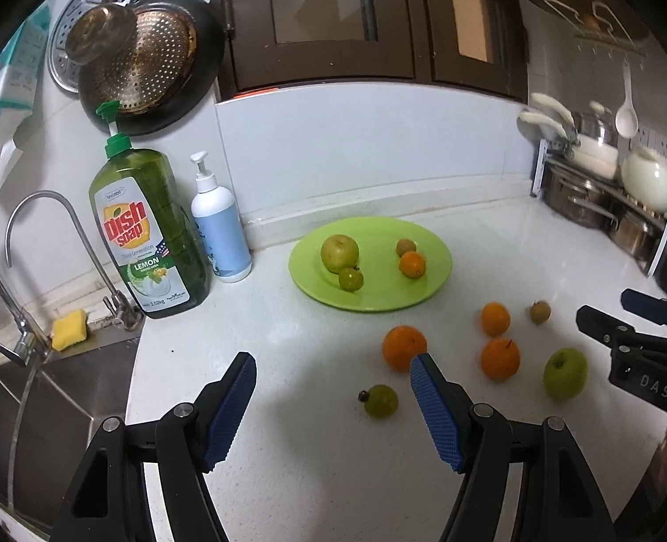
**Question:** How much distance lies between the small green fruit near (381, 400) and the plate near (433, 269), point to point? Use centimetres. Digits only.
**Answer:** 19.8

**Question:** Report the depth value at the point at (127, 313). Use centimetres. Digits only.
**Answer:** 32.3

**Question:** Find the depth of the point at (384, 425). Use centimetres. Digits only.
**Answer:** 19.4

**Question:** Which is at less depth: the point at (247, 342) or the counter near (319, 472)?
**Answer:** counter near (319, 472)

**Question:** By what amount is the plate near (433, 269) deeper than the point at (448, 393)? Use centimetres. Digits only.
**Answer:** 25.4

